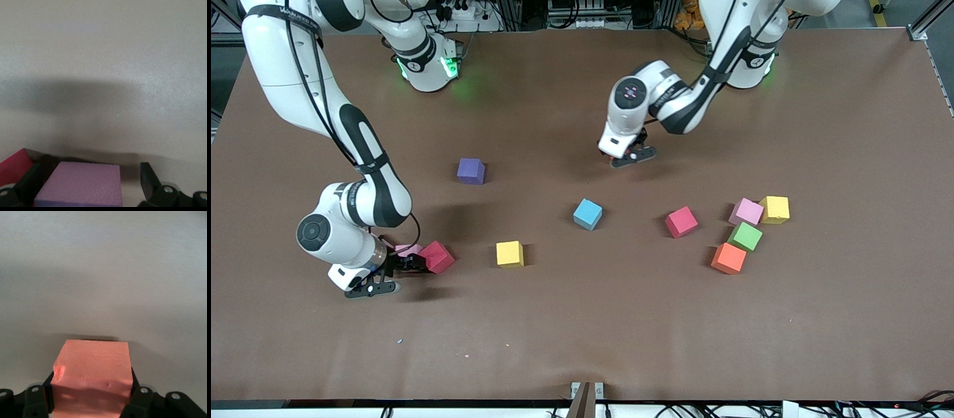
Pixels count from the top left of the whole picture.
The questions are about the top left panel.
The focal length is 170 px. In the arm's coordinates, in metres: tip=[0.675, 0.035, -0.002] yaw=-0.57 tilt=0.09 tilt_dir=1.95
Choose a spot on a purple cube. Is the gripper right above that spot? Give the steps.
Purple cube: at (80, 187)
Spot straight below the gripper: (91, 164)
Offset right in the image ≈ -0.004 m
Offset up in the image ≈ -0.001 m
Image right, in the arm's axes = (cos(yaw), sin(yaw)) = (cos(-0.57), sin(-0.57)) = (0.842, -0.540)
Image up, in the arm's axes = (-sin(yaw), cos(yaw)) = (0.540, 0.842)
Move = offset right * image right + offset up * image up = -0.004 * (0.842, -0.540) + (-0.001) * (0.540, 0.842) = (-0.004, 0.001) m
Target = tip + move = (0.675, 0.035) + (-0.004, 0.001) = (0.671, 0.036) m
Distance to move = sqrt((-0.004)^2 + 0.001^2) = 0.004 m
Lined up (within 0.02 m)? 0.004 < 0.02, so yes
